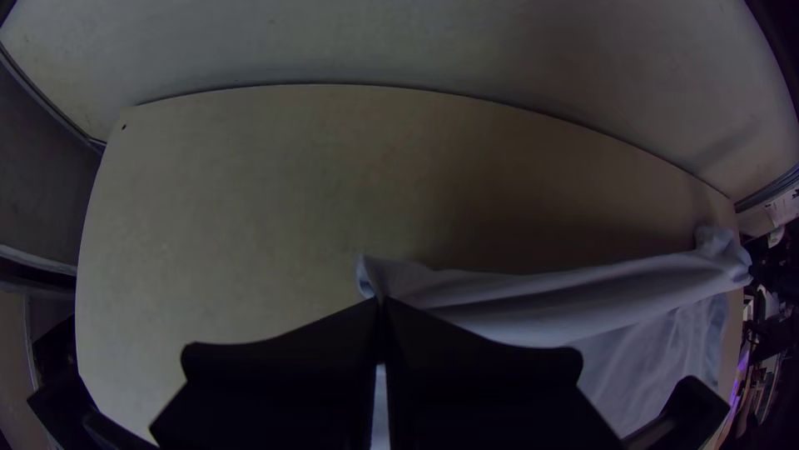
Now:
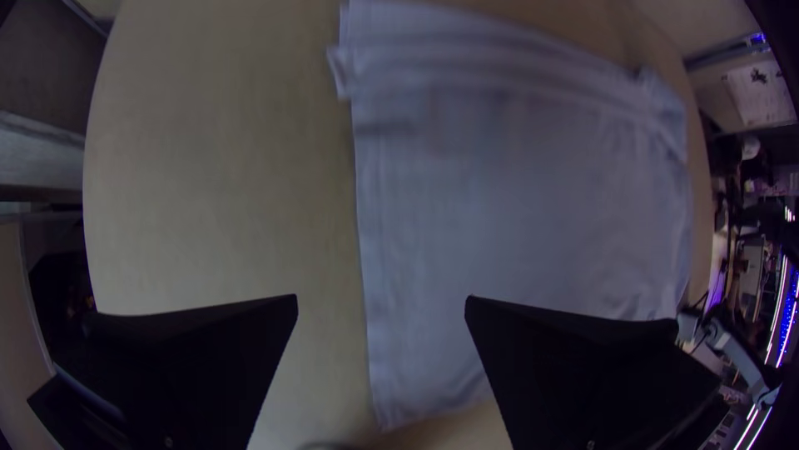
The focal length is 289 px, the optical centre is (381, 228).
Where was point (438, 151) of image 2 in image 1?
out of view
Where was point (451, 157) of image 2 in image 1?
out of view
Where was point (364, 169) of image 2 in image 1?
out of view
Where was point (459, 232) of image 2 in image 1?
out of view
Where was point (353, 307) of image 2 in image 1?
out of view
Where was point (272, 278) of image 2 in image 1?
out of view
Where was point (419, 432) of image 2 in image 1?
out of view
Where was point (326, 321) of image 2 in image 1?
out of view
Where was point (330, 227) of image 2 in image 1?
out of view
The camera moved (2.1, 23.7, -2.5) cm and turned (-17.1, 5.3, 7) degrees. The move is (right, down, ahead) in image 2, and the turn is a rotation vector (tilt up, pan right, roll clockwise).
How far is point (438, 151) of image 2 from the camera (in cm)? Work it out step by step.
Match in image 1: out of view, so can't triangulate
Depth by eye ≈ 23.6 cm
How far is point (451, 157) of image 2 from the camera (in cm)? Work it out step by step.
Match in image 1: out of view, so can't triangulate
Depth by eye ≈ 23.8 cm
